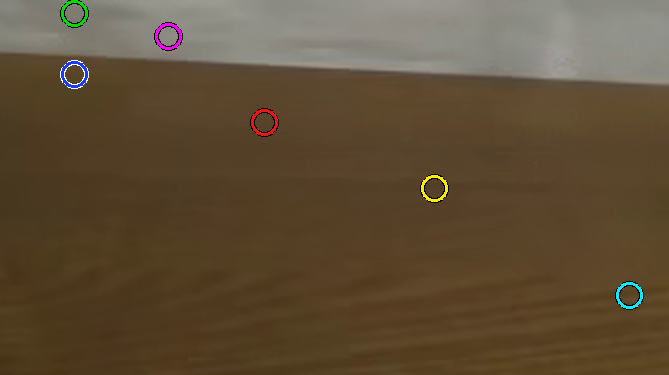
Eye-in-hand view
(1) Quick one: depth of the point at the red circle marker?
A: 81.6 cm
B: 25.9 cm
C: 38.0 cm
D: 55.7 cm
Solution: D
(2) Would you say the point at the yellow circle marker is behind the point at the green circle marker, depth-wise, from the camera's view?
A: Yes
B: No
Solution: B
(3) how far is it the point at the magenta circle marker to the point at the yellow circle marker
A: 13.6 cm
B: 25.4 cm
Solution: B
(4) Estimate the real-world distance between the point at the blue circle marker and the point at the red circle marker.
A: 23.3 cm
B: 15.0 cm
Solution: B
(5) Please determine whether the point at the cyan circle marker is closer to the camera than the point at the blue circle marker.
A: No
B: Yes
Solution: B
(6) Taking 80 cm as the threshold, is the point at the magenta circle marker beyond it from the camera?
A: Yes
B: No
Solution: B
